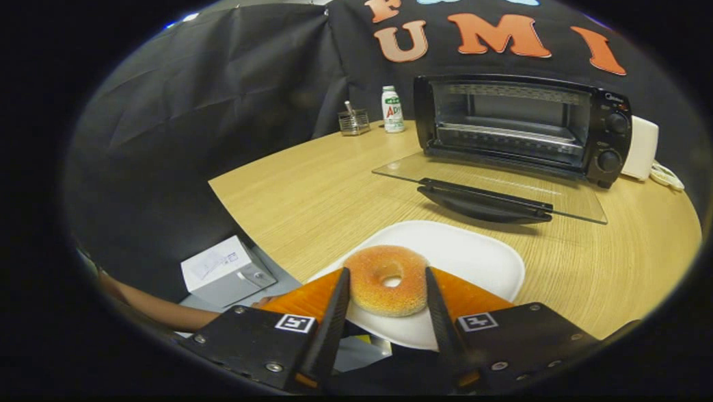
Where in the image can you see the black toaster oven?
(601, 138)

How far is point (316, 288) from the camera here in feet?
0.378

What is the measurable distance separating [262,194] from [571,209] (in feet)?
1.680

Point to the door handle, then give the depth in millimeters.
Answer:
(485, 201), 183 millimeters

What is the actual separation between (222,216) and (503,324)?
123.0cm

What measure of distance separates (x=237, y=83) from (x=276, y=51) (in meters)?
0.274

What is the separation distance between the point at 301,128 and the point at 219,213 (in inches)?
26.22

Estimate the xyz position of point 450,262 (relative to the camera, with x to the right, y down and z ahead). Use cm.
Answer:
(7.9, 6.2, 17.3)

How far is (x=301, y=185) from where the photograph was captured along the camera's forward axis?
1.381 feet

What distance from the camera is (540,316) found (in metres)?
0.053

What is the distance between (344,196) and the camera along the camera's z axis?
1.130ft

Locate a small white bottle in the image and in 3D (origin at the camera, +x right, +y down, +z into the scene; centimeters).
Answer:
[392, 108], at (10.5, -32.9, 63.3)

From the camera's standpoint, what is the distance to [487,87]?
264 mm

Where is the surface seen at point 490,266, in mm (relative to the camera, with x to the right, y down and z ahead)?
(108, 63, 153)

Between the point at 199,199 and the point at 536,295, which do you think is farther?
the point at 199,199

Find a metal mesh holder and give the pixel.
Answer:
[353,122]

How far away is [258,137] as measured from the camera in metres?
0.975

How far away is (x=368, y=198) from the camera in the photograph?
0.318 m

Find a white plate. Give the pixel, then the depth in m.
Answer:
[474, 258], 0.167 m

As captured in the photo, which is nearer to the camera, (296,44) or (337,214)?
(337,214)

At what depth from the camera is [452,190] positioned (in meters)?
0.206

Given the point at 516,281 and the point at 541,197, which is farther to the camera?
the point at 541,197

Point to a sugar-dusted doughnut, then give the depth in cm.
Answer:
(383, 301), 12.0 cm
